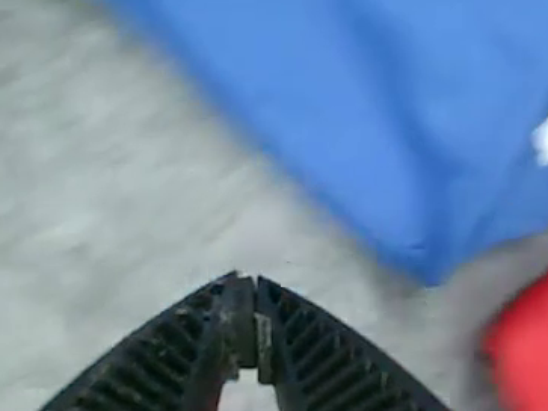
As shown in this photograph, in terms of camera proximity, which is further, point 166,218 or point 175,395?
point 166,218

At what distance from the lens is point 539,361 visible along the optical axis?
0.707ft

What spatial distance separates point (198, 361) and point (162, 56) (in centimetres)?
11.7

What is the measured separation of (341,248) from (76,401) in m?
0.137

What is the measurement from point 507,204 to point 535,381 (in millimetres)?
57

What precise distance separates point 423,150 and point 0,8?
0.415ft

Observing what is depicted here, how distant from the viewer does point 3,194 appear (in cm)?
20.6

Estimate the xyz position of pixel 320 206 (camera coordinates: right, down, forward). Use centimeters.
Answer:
(1.5, 0.0, 21.8)

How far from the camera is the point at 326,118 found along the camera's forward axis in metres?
0.205

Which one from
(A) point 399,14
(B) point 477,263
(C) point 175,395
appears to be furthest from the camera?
(B) point 477,263

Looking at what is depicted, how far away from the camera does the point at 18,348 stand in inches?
8.64

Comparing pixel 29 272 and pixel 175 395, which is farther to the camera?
pixel 29 272

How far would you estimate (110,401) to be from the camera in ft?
0.320

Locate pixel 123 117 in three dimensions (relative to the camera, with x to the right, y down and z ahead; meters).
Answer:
(-0.044, -0.026, 0.204)

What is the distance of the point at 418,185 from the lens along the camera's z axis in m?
0.209

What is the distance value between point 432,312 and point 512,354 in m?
0.031

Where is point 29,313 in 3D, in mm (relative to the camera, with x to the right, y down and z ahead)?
(-76, 34, 217)

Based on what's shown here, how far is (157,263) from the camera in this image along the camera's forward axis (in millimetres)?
217

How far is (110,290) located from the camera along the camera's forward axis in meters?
0.218

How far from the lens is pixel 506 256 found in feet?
0.765

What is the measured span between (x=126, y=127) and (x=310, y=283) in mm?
77

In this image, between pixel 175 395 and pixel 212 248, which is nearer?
pixel 175 395

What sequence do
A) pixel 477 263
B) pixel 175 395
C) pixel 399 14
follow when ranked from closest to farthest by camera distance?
pixel 175 395
pixel 399 14
pixel 477 263
